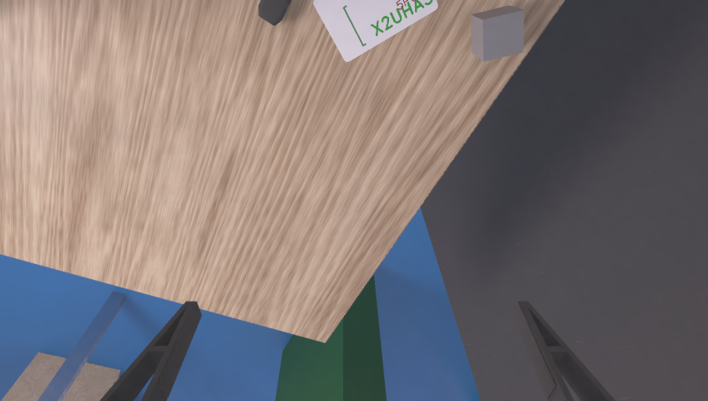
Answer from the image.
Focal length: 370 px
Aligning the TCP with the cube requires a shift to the right.
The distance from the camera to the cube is 277mm.
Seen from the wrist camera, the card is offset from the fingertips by 10mm to the right.
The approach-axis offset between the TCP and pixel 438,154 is 248mm.
